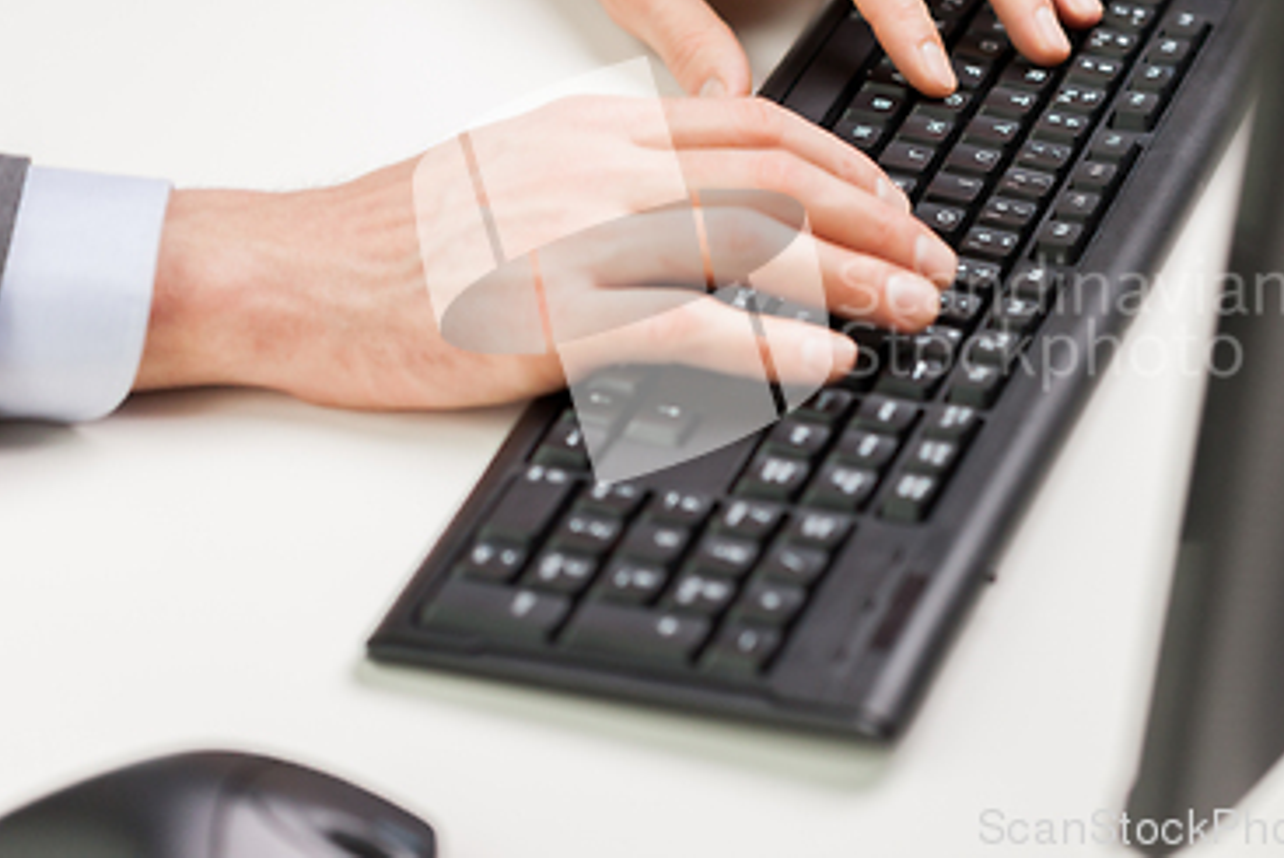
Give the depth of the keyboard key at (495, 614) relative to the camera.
71.4 centimetres

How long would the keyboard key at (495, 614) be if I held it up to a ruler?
3.8 centimetres

